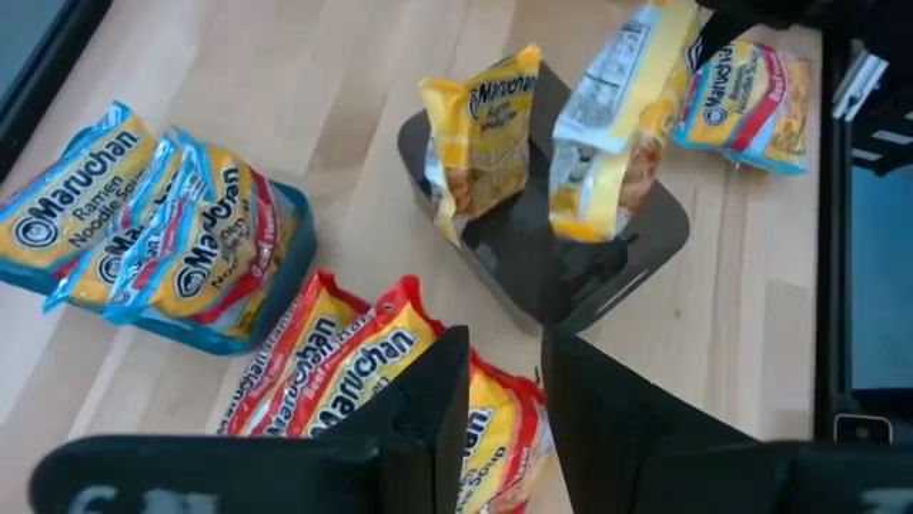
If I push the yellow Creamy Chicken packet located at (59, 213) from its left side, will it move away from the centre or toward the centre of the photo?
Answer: toward the centre
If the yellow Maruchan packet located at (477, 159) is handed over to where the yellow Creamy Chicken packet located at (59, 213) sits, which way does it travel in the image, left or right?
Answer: left
